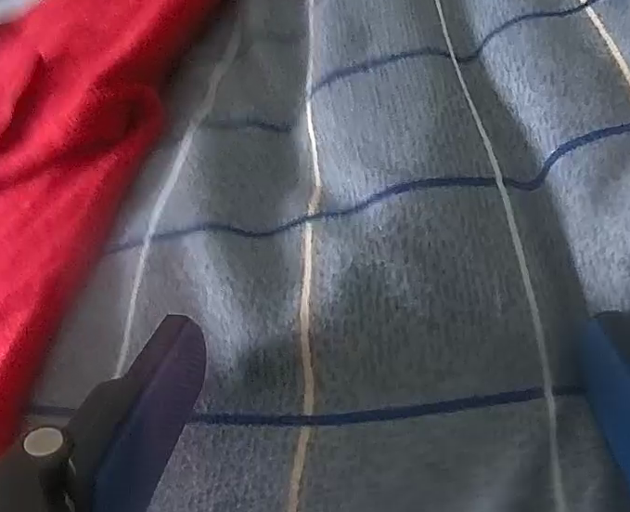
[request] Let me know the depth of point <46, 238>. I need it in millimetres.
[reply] 162mm
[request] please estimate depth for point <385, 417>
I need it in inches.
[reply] 3.9in
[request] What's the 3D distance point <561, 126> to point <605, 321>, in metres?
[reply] 0.056m
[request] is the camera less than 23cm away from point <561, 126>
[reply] yes
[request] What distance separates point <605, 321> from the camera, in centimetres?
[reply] 8.9cm
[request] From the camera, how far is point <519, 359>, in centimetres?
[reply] 9.5cm
